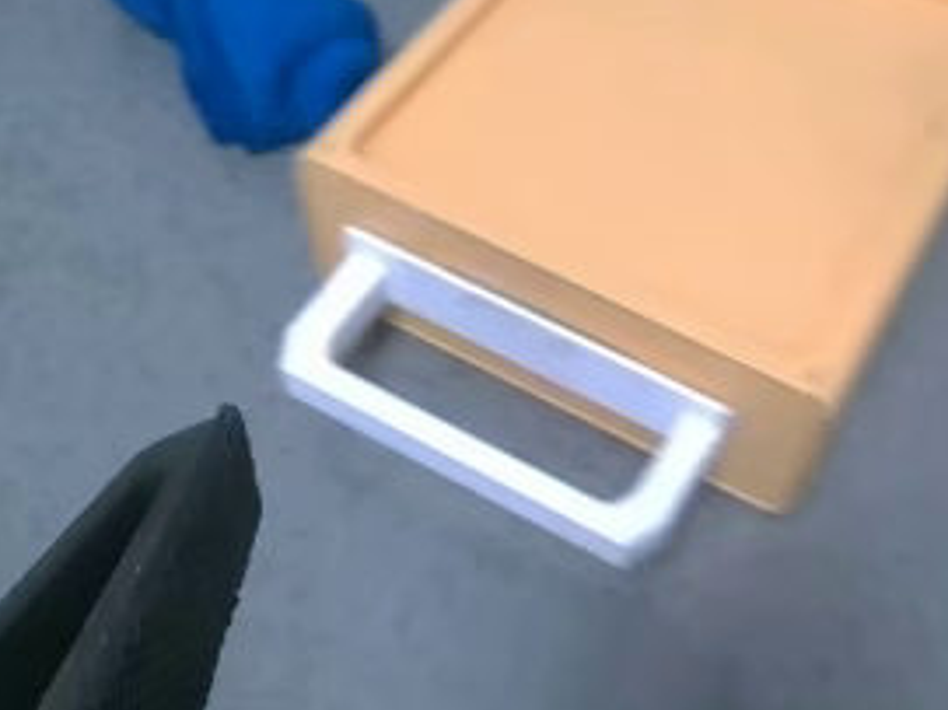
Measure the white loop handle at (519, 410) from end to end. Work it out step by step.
Real span ≈ 14.6 cm
Endpoints: (310, 306), (689, 495)
Span in pixels = √((689 - 310)² + (495 - 306)²) = 424 px
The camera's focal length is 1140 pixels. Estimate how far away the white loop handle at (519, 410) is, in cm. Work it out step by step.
Depth = focal length · real span / span in pixels = 1140 · 14.6 / 424 = 39.3 cm
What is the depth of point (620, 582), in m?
0.396
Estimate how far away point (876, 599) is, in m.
0.398
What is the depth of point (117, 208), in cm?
46.3
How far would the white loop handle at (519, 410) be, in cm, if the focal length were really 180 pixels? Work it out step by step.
Depth = focal length · real span / span in pixels = 180 · 14.6 / 424 = 6.2 cm
